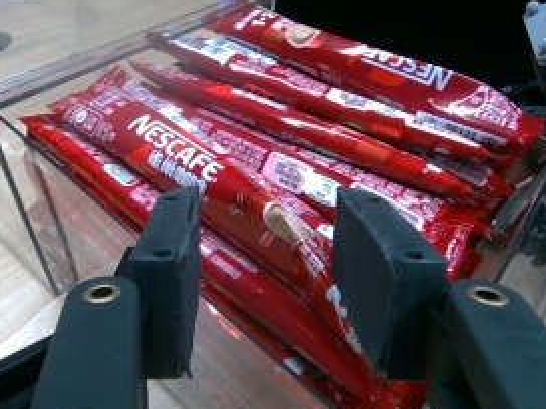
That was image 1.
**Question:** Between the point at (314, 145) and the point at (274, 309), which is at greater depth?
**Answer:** The point at (314, 145)

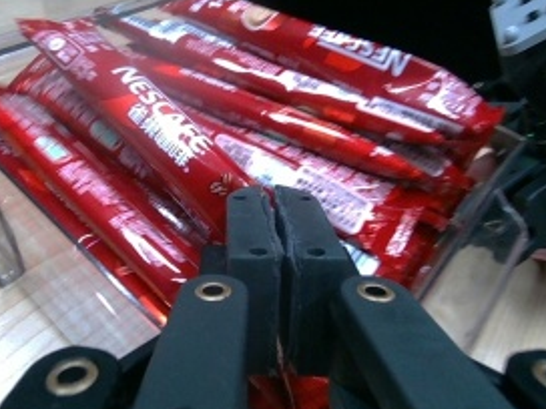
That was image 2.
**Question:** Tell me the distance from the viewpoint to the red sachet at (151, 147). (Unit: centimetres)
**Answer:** 12.0 cm

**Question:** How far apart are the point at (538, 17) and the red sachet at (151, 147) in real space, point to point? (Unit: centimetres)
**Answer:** 16.2 cm

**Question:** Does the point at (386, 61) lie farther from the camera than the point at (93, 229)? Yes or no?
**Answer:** Yes

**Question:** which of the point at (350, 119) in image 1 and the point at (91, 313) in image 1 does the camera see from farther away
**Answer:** The point at (350, 119) in image 1

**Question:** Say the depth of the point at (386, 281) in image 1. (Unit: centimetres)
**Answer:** 7.5 cm

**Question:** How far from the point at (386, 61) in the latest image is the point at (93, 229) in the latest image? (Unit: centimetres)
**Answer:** 11.6 cm

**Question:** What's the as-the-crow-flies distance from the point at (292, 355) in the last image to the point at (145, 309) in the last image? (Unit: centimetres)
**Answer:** 4.4 cm

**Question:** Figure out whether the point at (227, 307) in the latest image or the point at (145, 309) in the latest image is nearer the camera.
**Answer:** The point at (227, 307) in the latest image

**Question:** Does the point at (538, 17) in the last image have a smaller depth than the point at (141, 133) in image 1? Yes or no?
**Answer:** No

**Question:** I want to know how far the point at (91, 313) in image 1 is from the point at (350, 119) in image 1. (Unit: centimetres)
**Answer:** 12.4 cm

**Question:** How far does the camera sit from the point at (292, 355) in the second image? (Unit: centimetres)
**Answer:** 8.1 cm

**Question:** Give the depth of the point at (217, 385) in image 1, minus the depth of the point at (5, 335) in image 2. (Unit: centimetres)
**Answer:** -3.4 cm

